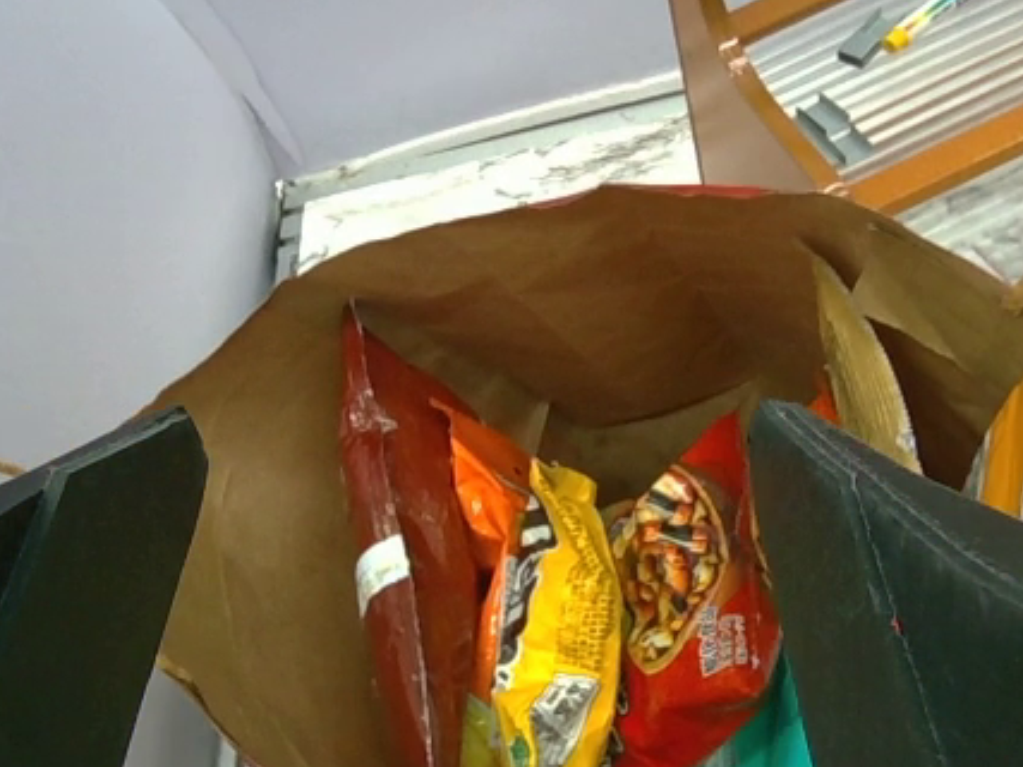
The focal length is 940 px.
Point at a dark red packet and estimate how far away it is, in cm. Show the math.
Position in the image: (418, 583)
Edges: (357, 564), (469, 560)
Apparent span = sqrt((469 - 357)^2 + (564 - 560)^2) = 112 px
Actual span: about 3.8 cm
Distance = focal length * actual span / apparent span = 940 * 3.8 / 112 = 31.9 cm
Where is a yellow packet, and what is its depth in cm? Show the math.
Position in the image: (561, 624)
Edges: (500, 661), (619, 674)
Apparent span = sqrt((619 - 500)^2 + (674 - 661)^2) = 120 px
Actual span: about 3.6 cm
Distance = focal length * actual span / apparent span = 940 * 3.6 / 120 = 28.2 cm
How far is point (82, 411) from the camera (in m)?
0.460
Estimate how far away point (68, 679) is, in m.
0.104
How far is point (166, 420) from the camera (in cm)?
13.5
